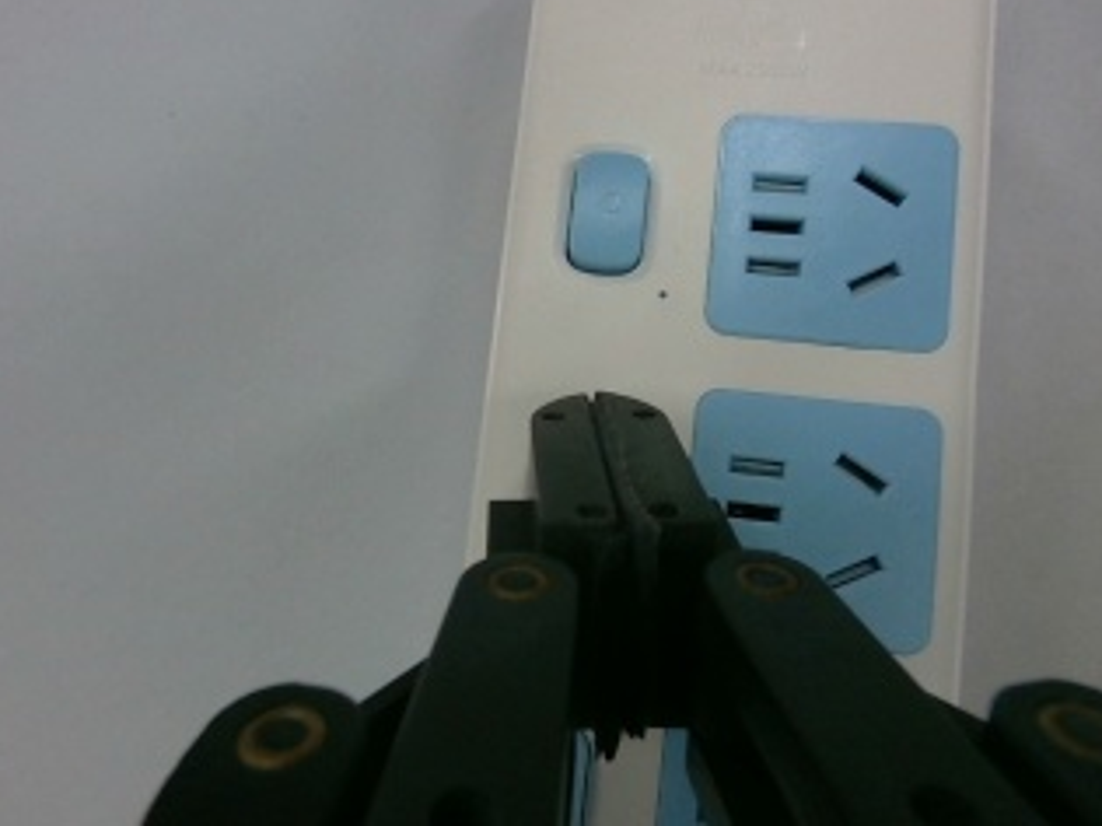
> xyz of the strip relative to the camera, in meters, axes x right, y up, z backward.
(0.002, 0.025, -0.120)
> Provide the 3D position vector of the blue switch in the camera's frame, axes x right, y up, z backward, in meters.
(0.012, 0.031, -0.117)
